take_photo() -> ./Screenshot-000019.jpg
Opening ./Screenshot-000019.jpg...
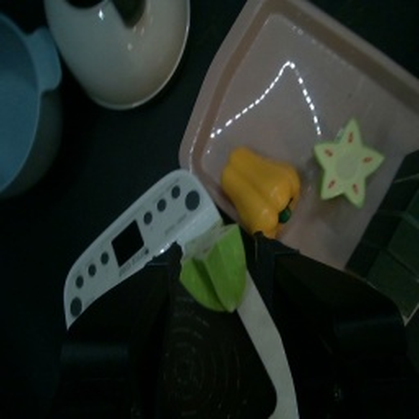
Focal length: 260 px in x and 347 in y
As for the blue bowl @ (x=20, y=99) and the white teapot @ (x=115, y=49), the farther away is the blue bowl.
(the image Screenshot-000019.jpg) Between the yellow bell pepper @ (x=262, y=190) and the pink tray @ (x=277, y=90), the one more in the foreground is the yellow bell pepper.
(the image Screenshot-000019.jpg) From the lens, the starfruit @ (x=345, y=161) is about 19.0 centimeters away.
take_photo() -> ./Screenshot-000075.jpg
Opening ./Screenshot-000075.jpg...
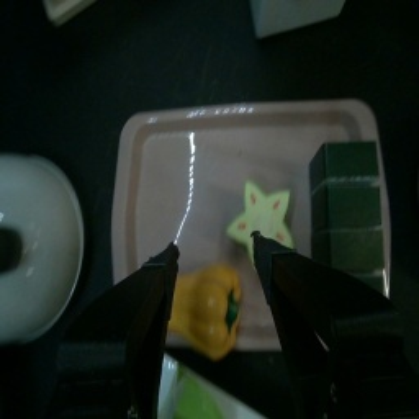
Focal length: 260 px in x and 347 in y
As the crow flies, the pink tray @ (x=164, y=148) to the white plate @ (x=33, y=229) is 11.5 centimeters.
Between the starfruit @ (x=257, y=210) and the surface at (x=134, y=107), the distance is 14.0 centimeters.
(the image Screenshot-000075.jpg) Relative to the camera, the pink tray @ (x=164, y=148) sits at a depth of 23.3 centimeters.
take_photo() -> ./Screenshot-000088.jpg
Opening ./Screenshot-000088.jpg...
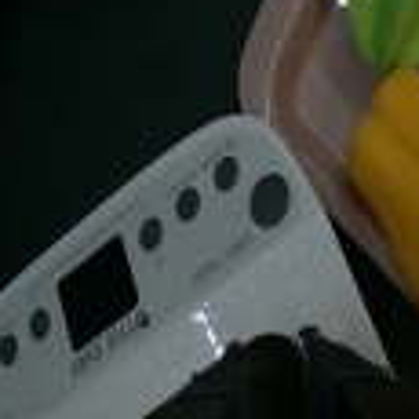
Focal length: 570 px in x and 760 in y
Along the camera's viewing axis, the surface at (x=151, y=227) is 18.6 centimeters out.
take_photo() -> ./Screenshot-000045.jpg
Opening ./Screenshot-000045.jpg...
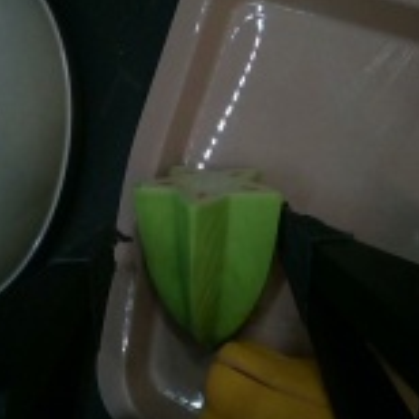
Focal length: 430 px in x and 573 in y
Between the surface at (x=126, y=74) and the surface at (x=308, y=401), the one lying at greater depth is the surface at (x=126, y=74).
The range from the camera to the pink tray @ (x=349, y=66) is 16.0 centimeters.
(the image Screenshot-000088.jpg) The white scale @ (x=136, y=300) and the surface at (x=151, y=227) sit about 1.8 centimeters from each other.
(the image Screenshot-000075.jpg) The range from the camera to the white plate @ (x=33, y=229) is 19.4 centimeters.
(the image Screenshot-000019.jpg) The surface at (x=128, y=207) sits 24.6 centimeters from the camera.
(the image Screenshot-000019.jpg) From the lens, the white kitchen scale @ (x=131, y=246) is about 21.1 centimeters away.
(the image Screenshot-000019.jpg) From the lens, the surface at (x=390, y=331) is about 7.1 centimeters away.
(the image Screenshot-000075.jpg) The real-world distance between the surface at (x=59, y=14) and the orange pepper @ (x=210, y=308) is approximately 26.7 centimeters.
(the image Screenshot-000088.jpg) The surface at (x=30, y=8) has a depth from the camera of 23.3 centimeters.
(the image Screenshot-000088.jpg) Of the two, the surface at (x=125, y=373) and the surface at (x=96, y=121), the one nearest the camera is the surface at (x=125, y=373).
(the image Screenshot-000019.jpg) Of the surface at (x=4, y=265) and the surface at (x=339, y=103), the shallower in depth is the surface at (x=339, y=103).
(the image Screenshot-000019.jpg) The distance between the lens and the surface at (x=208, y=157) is 23.5 centimeters.
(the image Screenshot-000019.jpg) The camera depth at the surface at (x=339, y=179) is 19.0 centimeters.
